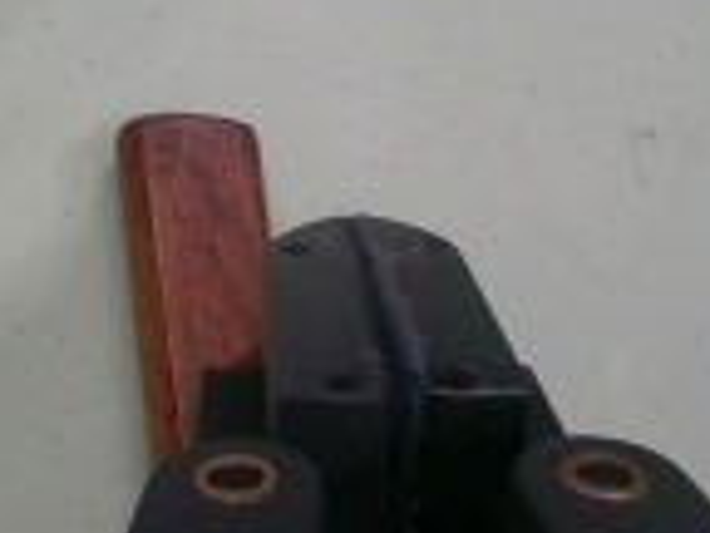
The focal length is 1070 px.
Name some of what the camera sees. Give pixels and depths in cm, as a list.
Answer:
- knife (199, 259): 11.0 cm

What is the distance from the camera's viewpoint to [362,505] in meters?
0.077

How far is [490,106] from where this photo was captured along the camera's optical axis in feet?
0.502

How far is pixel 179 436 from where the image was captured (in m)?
0.109

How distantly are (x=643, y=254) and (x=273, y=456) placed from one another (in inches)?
3.65

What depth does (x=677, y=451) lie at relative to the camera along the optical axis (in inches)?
5.55

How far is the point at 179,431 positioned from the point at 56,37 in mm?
54

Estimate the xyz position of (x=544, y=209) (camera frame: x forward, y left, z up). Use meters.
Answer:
(0.149, -0.025, 0.008)

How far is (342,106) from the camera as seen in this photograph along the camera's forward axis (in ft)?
0.469

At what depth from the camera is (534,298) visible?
0.142m

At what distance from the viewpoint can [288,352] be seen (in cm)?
8.3

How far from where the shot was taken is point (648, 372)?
0.474ft

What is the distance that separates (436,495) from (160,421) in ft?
0.136

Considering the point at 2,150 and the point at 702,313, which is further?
the point at 702,313

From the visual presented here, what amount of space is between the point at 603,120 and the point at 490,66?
0.74 inches

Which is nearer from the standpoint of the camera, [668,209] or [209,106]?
[209,106]

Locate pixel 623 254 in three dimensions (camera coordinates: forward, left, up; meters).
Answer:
(0.151, -0.036, 0.002)

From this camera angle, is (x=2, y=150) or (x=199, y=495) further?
(x=2, y=150)
